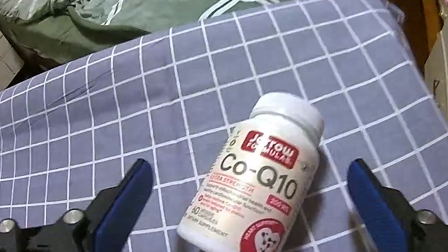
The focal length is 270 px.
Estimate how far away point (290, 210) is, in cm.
10.6
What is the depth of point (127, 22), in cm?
59.7
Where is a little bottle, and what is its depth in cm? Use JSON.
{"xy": [243, 211], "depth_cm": 9.8}
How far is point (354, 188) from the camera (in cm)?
10.3
